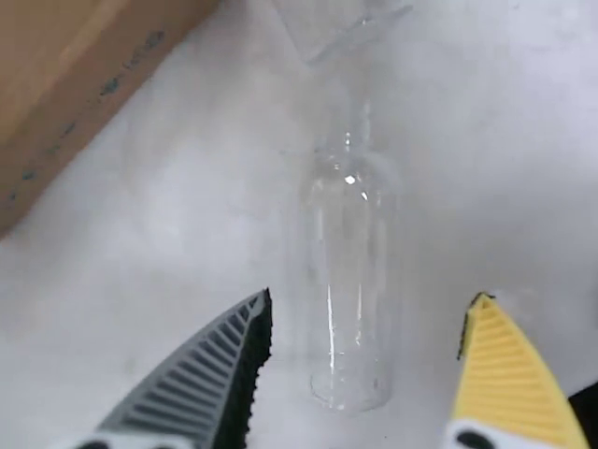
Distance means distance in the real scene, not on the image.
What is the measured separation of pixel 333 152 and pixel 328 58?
3.6cm

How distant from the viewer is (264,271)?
18.6cm

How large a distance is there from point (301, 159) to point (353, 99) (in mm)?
32

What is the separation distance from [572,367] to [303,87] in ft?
0.572

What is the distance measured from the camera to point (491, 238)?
0.182 meters

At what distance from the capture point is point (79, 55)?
125mm

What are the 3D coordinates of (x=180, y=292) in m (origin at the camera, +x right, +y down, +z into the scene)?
(-0.053, 0.030, 0.189)

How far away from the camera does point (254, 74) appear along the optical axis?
16.9cm

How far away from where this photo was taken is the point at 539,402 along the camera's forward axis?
82 mm

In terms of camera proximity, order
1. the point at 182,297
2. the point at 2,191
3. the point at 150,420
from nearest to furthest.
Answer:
the point at 150,420 < the point at 2,191 < the point at 182,297

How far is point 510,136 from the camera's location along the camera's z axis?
6.78 inches

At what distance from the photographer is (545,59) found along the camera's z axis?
6.54 inches

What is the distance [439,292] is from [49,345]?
0.590ft

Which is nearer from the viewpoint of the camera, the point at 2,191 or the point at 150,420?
the point at 150,420

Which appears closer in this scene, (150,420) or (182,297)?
(150,420)

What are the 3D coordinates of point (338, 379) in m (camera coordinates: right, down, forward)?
(0.018, 0.071, 0.197)

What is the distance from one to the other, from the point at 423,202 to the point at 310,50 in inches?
3.03

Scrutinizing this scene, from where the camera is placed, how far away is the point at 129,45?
0.142m

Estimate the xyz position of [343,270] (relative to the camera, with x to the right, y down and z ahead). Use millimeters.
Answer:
(19, 20, 185)

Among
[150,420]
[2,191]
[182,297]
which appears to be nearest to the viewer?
[150,420]

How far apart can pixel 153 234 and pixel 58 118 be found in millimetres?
60

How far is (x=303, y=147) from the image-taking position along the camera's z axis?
174 millimetres
